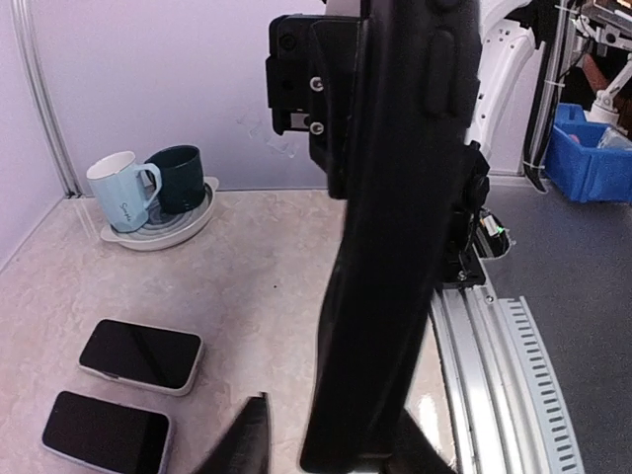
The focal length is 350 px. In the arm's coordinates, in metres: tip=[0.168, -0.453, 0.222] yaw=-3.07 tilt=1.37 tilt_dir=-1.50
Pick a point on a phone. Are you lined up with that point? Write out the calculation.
Phone: pixel (156, 359)
Going straight down, the gripper lands: below the picture
Error right in the picture ≈ -0.178 m
Error up in the picture ≈ 0.139 m
Picture right, in the arm's axes = (cos(yaw), sin(yaw)) = (cos(-3.07), sin(-3.07)) = (-0.997, -0.072)
Picture up, in the arm's axes = (-sin(yaw), cos(yaw)) = (0.072, -0.997)
Move = error right × picture right + error up × picture up = -0.178 × (-0.997, -0.072) + 0.139 × (0.072, -0.997) = (0.187, -0.126) m
Goal = tip + move = (0.168, -0.453) + (0.187, -0.126) = (0.355, -0.579) m
Distance to move = √(0.187² + (-0.126)²) = 0.225 m
Lined up (within 0.02 m)? 0.225 ≥ 0.02, so no
